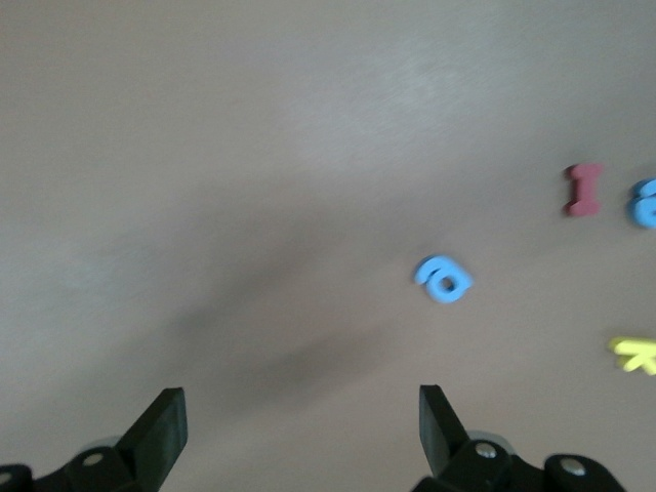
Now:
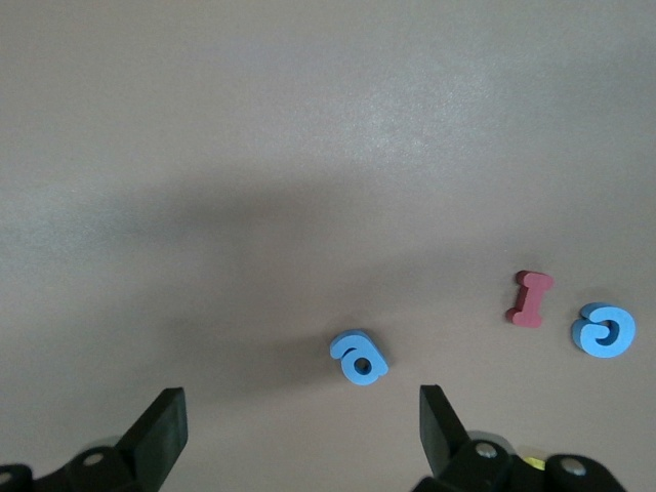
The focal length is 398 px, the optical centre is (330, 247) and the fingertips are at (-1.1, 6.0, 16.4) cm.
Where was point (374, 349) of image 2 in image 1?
[456, 265]
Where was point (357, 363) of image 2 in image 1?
[443, 283]
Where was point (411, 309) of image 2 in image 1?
[480, 223]
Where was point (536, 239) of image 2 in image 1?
[577, 134]
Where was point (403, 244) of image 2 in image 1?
[459, 167]
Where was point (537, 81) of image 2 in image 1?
out of view
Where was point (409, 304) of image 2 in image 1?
[477, 219]
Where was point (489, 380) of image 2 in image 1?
[564, 273]
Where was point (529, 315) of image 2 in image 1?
[587, 204]
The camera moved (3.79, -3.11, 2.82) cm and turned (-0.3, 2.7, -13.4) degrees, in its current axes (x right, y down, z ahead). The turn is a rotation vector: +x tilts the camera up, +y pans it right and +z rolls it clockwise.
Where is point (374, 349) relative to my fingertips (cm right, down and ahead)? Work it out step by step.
Match in image 1: (456, 265)
Lens distortion: small
Corrected for the turn = (456, 265) rotated by (0.3, -2.7, 13.4) degrees = (429, 289)
Disparity in y = 289 - 349 = -60 px
Pixels from centre = 289 - 247 = 42 px
Depth = (focal length * move down - pixels from centre * move ahead) / disparity = (398 * (-3.11) - 42 * 2.82) / (-60) = (-1237.78 - 118.44) / (-60) = -1356.22 / (-60) = 22.6 cm
Right of the camera = (x - centre x) * depth / focal length = (374 - 330) * 22.6 / 398 = 2.5 cm
Down from the camera = (y - centre y) * depth / focal length = (349 - 247) * 22.6 / 398 = 5.8 cm
From the fingertips = (right, down, depth) - fingertips = (2.5, 5.8, 22.6) - (-1.1, 6.0, 16.4) = (3.6, -0.2, 6.2) cm
If I closed now, would that point be between the fingertips? no
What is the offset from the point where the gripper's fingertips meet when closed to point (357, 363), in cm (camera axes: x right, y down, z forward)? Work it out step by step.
Match in image 1: (443, 283)
Lens distortion: small
Corrected for the turn = (443, 283) rotated by (0.3, -2.7, 13.4) degrees = (412, 303)
Disparity in y = 303 - 363 = -60 px
Pixels from centre = 303 - 247 = 56 px
Depth = (focal length * move down - pixels from centre * move ahead) / disparity = (398 * (-3.11) - 56 * 2.82) / (-60) = (-1237.78 - 157.92) / (-60) = -1395.7 / (-60) = 23.3 cm
Right of the camera = (x - centre x) * depth / focal length = (357 - 330) * 23.3 / 398 = 1.6 cm
Down from the camera = (y - centre y) * depth / focal length = (363 - 247) * 23.3 / 398 = 6.8 cm
From the fingertips = (right, down, depth) - fingertips = (1.6, 6.8, 23.3) - (-1.1, 6.0, 16.4) = (2.7, 0.8, 6.9) cm
If I closed now, would that point be between the fingertips? no
